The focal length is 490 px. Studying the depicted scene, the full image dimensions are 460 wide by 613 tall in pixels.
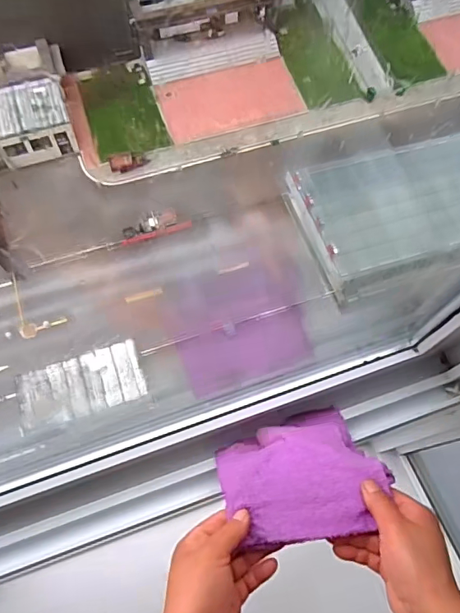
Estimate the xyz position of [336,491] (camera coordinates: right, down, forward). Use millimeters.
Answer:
(97, 169, 444)

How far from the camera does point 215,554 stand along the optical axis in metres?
0.38

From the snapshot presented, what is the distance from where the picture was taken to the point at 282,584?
1.01 metres

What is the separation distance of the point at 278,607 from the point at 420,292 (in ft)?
2.43

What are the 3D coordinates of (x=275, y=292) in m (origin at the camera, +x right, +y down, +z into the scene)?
(0.088, -0.026, 0.935)

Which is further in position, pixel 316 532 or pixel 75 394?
pixel 75 394

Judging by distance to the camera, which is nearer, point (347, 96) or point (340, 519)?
point (340, 519)

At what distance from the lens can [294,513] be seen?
1.402ft

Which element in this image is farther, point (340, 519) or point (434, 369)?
point (434, 369)

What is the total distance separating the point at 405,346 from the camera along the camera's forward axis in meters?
0.58

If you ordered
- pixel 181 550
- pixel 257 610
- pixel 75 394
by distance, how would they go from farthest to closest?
pixel 257 610 → pixel 75 394 → pixel 181 550

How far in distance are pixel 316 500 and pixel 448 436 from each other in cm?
72.9

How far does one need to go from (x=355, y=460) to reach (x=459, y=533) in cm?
75.8

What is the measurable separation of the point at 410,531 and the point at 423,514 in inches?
1.33

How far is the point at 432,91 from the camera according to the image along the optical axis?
621mm

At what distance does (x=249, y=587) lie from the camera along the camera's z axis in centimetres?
42.4

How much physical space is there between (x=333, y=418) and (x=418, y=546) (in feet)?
0.65

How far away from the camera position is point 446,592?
0.36m

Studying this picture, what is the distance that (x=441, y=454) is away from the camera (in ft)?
3.47

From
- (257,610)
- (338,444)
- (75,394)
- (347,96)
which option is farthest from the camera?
(257,610)

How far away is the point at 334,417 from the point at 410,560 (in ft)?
0.68

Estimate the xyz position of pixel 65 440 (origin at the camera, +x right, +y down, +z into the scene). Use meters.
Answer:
(-0.259, 0.211, 0.763)

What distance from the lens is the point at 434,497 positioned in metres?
1.06
